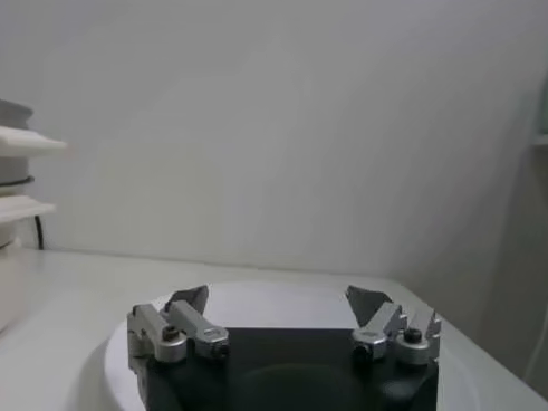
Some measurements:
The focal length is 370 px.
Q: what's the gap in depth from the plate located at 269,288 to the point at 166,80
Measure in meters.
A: 0.110 m
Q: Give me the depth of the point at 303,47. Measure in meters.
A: 0.638 m
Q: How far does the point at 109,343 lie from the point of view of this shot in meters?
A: 0.316 m
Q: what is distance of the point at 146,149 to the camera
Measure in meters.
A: 0.636 m
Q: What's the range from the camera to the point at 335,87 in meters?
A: 0.657 m
